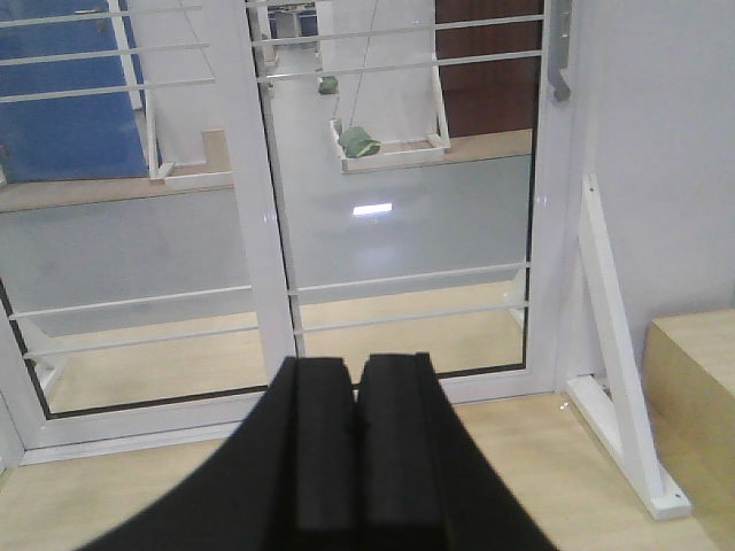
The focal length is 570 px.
How far does the camera sit from the spot at <567, 421>?

136.5 centimetres

What's the distance from my viewpoint to the spot at <583, 398>?

138.1 centimetres

distance from camera to the spot at <442, 502>?

7.6 centimetres

Camera distance of the spot at <690, 479>?

118.7 centimetres

The spot at <77, 449> — depth?

138.8 centimetres

How far are the spot at <123, 22> and the spot at <690, 479> from each other?

144.3 centimetres

Give the depth of the spot at <123, 22> relative to the camera.

106.4 centimetres

